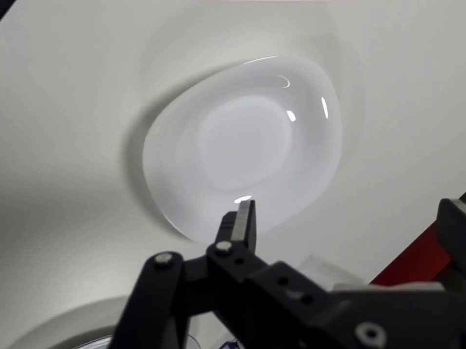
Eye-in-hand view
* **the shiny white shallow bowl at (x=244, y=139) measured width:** 210 mm.
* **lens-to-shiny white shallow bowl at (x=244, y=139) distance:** 356 mm.
